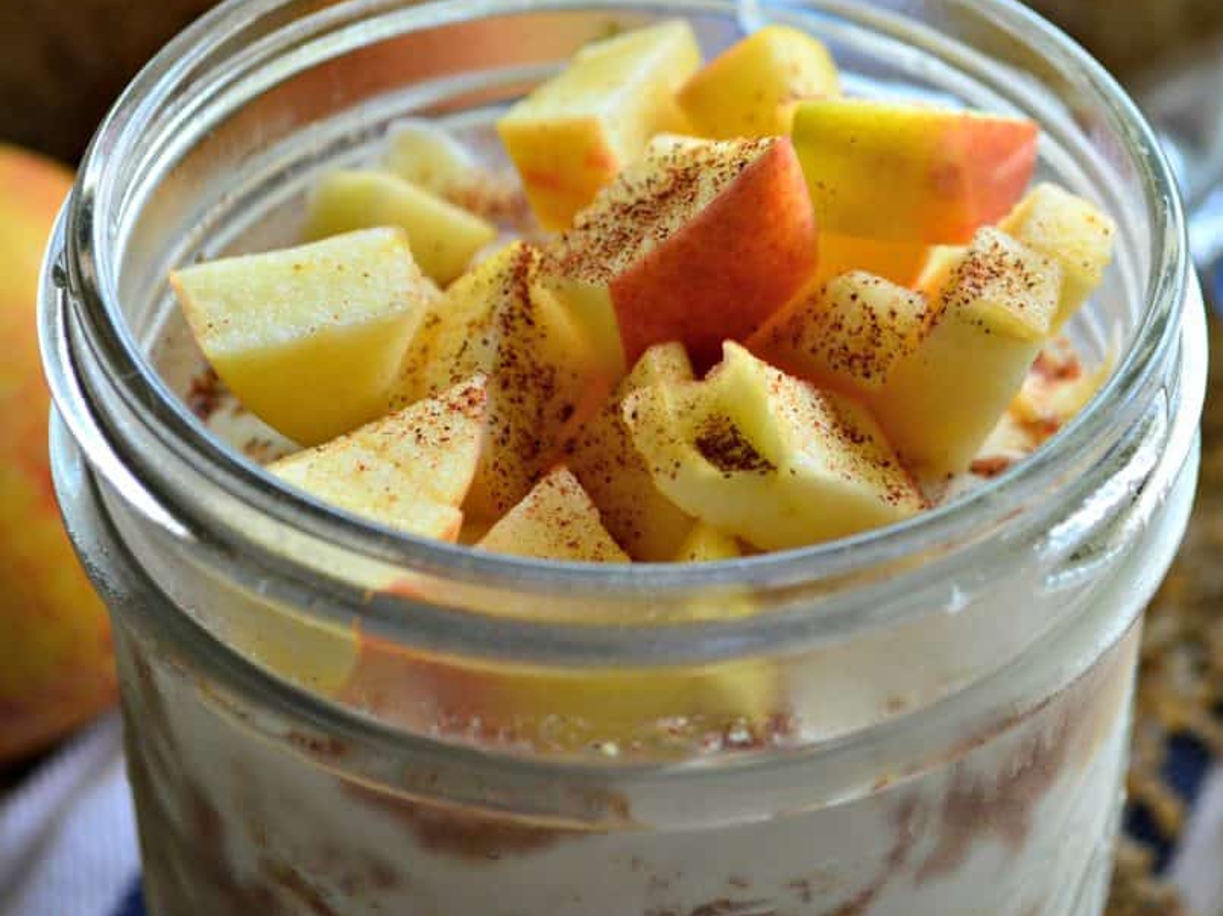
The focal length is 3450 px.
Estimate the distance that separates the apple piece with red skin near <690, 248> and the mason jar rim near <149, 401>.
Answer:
4.1 cm
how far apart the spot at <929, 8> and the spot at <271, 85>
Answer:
5.7 cm
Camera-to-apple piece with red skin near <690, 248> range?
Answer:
25.7 cm
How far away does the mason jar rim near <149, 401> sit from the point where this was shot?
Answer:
24.3 cm
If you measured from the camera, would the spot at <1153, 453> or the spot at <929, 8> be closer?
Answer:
the spot at <1153, 453>
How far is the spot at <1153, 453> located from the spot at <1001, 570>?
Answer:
2.0 cm
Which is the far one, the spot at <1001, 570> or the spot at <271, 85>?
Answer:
the spot at <271, 85>
